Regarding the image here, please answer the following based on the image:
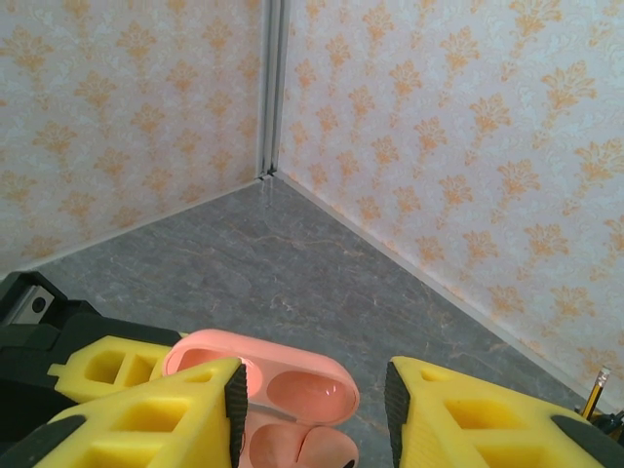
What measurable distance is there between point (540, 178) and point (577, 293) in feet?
0.55

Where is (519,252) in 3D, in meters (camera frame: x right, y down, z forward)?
(0.297, 0.031, 0.553)

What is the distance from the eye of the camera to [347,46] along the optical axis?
64.0 cm

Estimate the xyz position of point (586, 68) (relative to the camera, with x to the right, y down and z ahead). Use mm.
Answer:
(300, -180, 419)

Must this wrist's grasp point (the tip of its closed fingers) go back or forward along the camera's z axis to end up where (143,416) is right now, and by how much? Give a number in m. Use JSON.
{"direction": "back", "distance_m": 0.023}

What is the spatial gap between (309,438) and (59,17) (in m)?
0.61

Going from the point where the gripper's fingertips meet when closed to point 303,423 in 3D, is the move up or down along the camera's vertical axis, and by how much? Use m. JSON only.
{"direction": "down", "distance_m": 0.026}

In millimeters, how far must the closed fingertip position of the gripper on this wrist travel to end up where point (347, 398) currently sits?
32

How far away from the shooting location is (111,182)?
0.67 metres

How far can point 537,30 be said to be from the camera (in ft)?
1.44

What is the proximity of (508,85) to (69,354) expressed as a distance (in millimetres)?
536

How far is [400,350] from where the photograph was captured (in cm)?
54.3

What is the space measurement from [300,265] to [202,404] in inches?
22.91

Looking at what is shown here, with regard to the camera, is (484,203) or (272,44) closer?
(484,203)

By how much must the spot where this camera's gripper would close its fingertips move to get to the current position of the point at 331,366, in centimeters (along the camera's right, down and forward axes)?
(0.5, 0.7, 2.4)

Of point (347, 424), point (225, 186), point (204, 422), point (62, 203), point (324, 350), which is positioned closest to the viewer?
point (204, 422)

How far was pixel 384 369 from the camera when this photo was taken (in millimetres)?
518

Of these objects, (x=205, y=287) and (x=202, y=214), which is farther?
(x=202, y=214)

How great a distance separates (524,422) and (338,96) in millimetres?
689

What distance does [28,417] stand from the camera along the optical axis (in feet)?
0.40

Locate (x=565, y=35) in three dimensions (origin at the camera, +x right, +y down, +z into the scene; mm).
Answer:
(278, -218, 422)

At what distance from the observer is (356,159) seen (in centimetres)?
71.9

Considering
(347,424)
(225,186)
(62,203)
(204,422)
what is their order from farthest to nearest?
(225,186) → (62,203) → (347,424) → (204,422)

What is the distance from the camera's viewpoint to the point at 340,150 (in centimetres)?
74.0

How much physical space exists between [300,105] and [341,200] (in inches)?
8.26

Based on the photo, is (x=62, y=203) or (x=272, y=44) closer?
(x=62, y=203)

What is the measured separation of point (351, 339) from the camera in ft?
1.80
